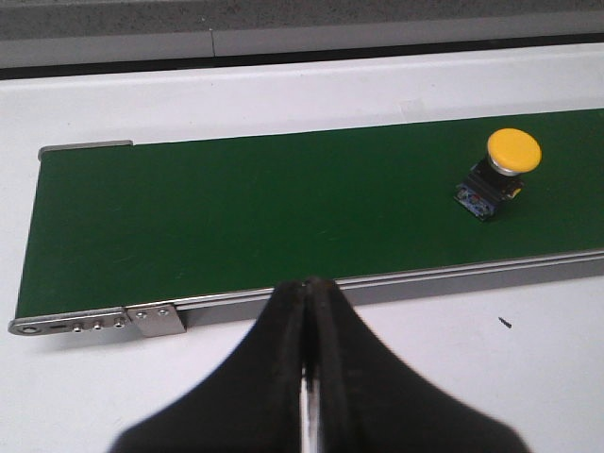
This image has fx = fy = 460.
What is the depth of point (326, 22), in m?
0.52
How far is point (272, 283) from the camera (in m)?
0.35
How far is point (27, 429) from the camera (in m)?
0.35
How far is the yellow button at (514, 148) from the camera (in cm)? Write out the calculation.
Actual size ≈ 3.4 cm
Edges: (514, 128), (514, 171)
Size in pixels = 171 - 128 = 43 px
Distance = focal length · actual size / size in pixels = 460 · 3.4 / 43 = 36.4 cm
